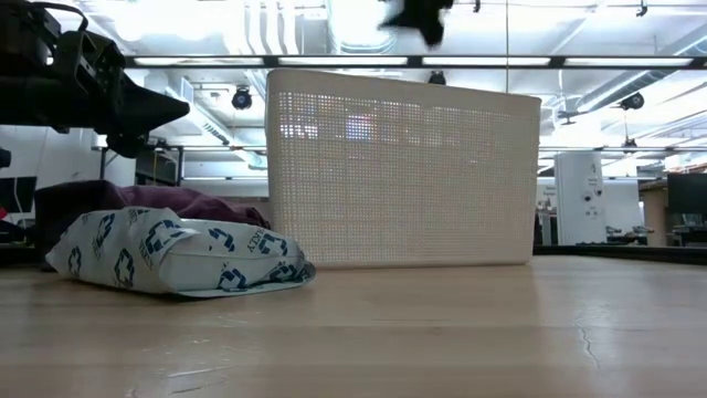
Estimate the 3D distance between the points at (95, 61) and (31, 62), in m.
0.07
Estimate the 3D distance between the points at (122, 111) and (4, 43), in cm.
13.3
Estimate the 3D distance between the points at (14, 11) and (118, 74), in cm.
12.6
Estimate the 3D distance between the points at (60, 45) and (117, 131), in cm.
12.0
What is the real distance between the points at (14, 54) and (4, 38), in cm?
1.7
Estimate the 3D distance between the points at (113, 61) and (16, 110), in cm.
11.3
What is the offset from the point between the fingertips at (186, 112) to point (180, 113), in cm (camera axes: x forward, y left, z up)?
-0.7, 0.3, -0.3
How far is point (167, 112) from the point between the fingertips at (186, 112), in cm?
2.1
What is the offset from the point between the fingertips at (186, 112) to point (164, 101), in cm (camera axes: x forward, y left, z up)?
-1.3, 2.0, 1.0
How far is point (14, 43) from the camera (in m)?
0.39
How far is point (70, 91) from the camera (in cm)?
33.8
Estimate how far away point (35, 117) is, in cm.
39.2
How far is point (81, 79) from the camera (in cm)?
36.3
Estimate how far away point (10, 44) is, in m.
0.38
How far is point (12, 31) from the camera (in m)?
0.39
